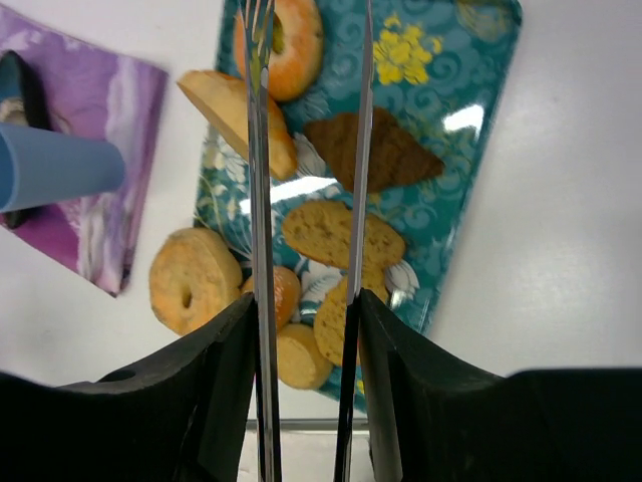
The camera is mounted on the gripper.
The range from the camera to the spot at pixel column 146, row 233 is 47.4 centimeters.
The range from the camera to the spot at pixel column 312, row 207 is 36.2 centimeters.
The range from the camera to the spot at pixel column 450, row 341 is 35.7 centimeters.
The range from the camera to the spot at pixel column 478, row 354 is 35.0 centimeters.
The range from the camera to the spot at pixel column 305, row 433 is 43.4 centimeters.
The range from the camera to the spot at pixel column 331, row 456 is 42.5 centimeters.
